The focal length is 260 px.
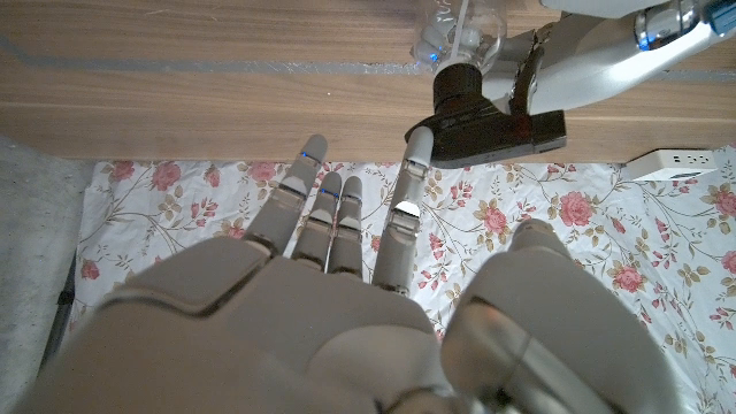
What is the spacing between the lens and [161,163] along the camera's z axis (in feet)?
1.844

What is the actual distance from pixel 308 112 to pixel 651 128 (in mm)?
656

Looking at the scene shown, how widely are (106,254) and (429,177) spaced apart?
2.281ft

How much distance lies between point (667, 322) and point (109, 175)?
1266 millimetres

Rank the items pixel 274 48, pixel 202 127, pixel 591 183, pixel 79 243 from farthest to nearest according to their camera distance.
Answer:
pixel 591 183 → pixel 79 243 → pixel 202 127 → pixel 274 48

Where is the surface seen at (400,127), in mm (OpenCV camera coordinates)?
(52, -149, 466)

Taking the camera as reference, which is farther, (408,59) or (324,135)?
(324,135)

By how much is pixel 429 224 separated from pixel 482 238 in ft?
0.413

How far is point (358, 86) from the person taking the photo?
370mm

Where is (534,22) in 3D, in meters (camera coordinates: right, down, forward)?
(0.182, -0.201, 0.287)

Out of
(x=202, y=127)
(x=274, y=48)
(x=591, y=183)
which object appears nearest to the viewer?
(x=274, y=48)

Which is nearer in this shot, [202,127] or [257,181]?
[202,127]

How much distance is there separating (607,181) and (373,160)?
1.937 feet

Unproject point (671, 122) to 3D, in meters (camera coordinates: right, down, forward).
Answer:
(0.565, -0.163, 0.484)

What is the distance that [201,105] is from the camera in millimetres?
395

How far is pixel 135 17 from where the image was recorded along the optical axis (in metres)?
0.267

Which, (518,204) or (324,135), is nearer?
(324,135)

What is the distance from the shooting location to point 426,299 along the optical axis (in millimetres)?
556

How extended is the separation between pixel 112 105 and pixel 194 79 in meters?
0.160

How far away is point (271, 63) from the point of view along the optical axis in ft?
1.071

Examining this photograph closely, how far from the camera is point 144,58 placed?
311 millimetres

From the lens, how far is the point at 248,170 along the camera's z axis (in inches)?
22.97

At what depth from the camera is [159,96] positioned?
0.373 m
